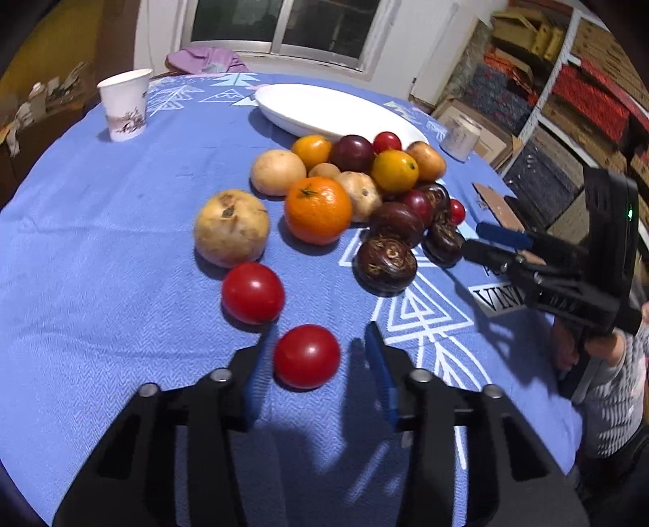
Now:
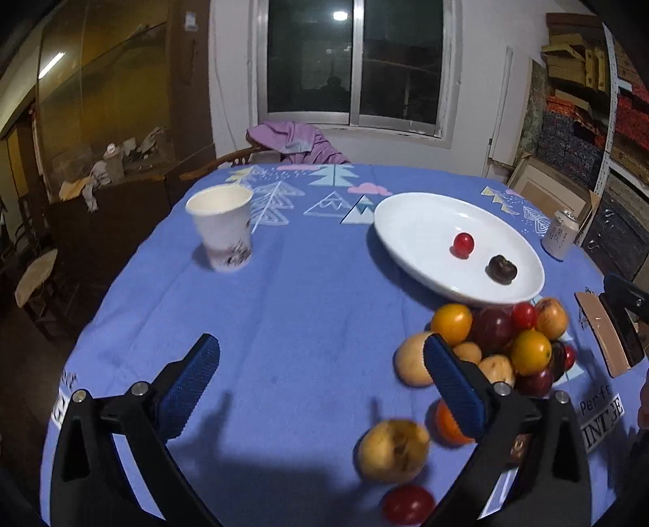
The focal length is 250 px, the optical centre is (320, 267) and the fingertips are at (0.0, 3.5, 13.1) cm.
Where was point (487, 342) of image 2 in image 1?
[347, 163]
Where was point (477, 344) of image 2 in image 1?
[335, 165]
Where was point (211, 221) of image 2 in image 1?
[113, 91]
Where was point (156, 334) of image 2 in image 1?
[55, 189]
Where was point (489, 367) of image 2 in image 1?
[343, 176]
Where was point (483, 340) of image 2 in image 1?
[342, 162]
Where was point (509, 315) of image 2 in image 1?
[370, 142]
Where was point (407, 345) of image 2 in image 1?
[258, 156]
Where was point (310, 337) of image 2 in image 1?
[179, 166]
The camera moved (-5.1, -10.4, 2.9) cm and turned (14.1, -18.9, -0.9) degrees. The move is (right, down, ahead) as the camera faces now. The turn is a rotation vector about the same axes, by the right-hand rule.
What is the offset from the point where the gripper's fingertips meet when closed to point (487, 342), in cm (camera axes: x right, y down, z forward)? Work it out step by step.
Match in image 1: (347, 163)
Lens distortion: too large to triangulate
Depth ≈ 16.8 cm
Right of the camera ≈ 14.0 cm
Down from the camera ≈ 6.3 cm
From the fingertips = (right, down, depth) - fingertips = (14.0, 6.3, 16.8) - (0.0, 3.5, 13.1) = (14.0, 2.8, 3.7) cm
Is that point where the fingertips would close? no
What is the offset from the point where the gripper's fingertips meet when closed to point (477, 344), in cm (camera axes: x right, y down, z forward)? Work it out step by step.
Match in image 1: (335, 165)
Lens distortion: too large to triangulate
Depth ≈ 17.7 cm
Right of the camera ≈ 13.5 cm
Down from the camera ≈ 6.7 cm
From the fingertips = (right, down, depth) - fingertips = (13.5, 6.7, 17.7) - (0.0, 3.5, 13.1) = (13.5, 3.2, 4.6) cm
Is that point where the fingertips would close? no
